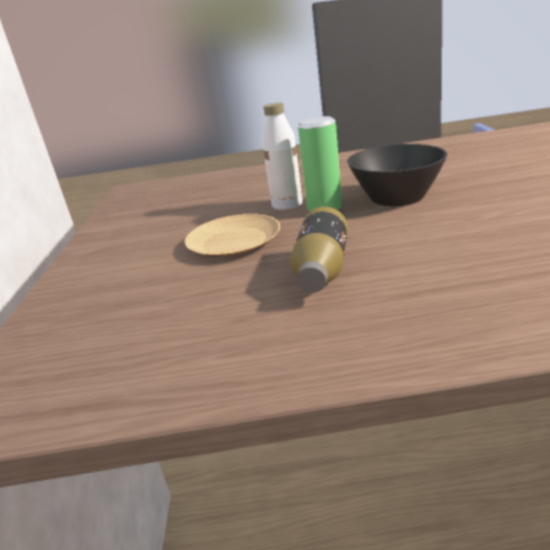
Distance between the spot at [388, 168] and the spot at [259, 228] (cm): 24
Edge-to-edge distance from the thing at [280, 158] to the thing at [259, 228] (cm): 6
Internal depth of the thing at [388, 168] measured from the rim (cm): 6
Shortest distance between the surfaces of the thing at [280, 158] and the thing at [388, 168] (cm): 8
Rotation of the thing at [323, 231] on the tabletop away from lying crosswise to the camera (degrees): 79
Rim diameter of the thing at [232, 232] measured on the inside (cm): 13
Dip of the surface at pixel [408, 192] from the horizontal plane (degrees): 60
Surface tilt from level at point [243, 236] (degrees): 0
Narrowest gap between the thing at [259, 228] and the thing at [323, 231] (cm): 5
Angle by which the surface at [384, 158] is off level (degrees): 64
